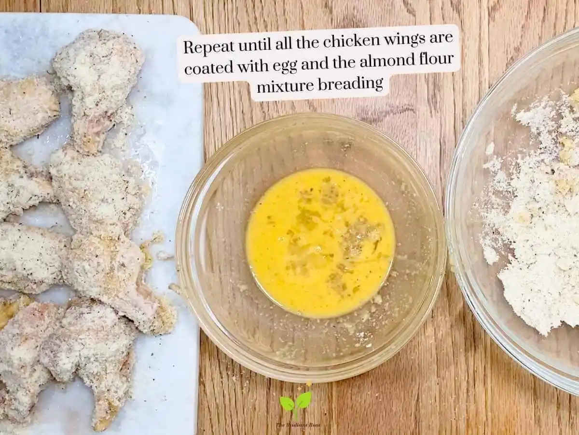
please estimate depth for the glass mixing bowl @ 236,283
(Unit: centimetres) 59.5 centimetres.
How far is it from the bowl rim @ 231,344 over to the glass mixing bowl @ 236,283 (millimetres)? 43 millimetres.
